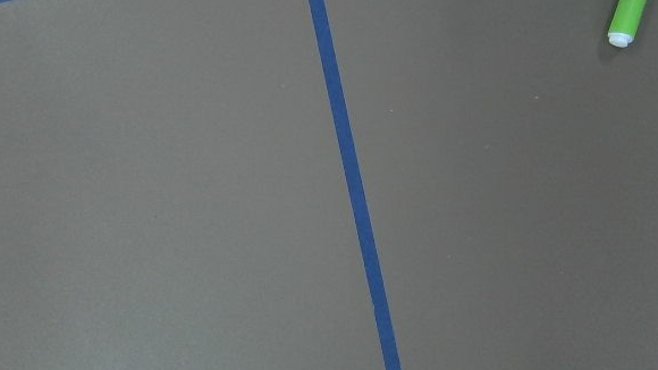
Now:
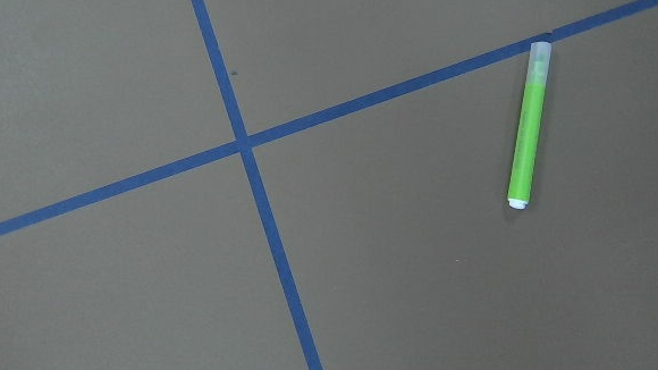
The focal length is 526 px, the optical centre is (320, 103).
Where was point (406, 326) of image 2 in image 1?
[466, 162]
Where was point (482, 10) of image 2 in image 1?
out of view
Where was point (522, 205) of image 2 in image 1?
[624, 44]
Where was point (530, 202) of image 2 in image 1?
[634, 40]
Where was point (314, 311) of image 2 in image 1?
[363, 133]
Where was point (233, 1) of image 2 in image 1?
out of view
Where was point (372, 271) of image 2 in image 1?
[436, 98]
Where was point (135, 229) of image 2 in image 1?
[163, 16]
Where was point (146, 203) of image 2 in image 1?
out of view
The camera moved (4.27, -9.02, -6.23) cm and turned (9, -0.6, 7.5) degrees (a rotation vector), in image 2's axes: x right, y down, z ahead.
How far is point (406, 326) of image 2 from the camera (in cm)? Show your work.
Match in image 1: (466, 162)
Lens distortion: small
With the camera's turn undone = (466, 162) rotated by (-9, 0.6, -7.5) degrees = (488, 227)
Parallax in y = 227 - 326 = -99 px
Pixels from centre = 227 - 103 = 124 px
Depth = (focal length * move down - pixels from centre * move ahead) / parallax = (526 * (-9.02) - 124 * (-6.23)) / (-99) = (-4744.52 - (-772.52)) / (-99) = -3972 / (-99) = 40.1 cm
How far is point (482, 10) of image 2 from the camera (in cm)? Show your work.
Match in image 1: out of view, so can't triangulate
Depth: about 44.4 cm
